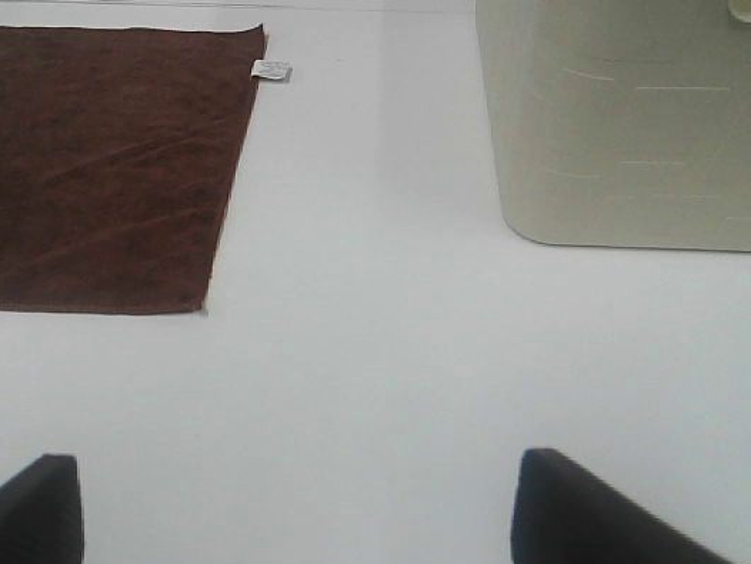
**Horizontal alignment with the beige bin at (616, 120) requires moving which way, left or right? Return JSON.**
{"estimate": "right"}

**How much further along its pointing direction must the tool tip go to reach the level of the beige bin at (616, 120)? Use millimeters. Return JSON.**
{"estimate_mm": 294}

